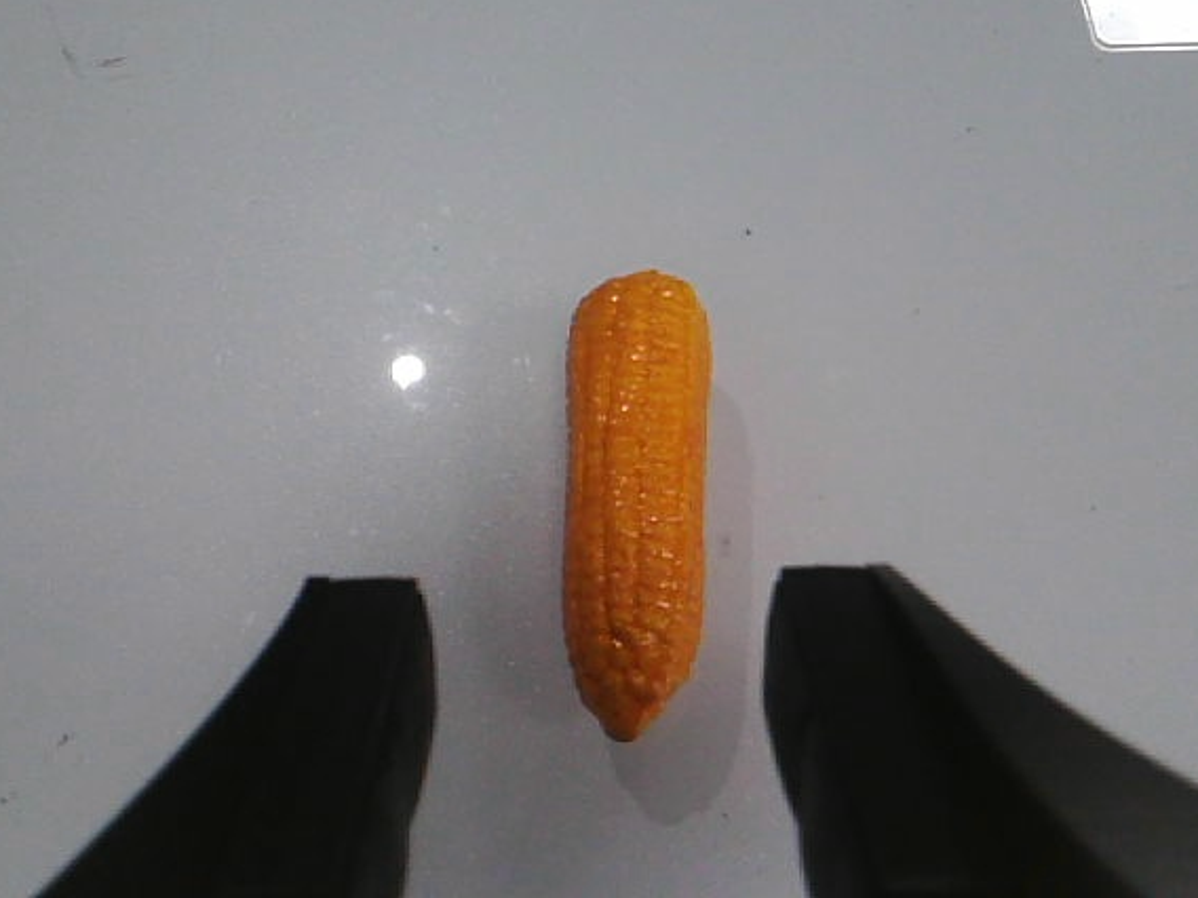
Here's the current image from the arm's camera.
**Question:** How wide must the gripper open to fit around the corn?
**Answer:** 3.6cm

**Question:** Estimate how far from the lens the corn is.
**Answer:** 28.5cm

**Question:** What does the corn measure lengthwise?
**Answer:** 12.7cm

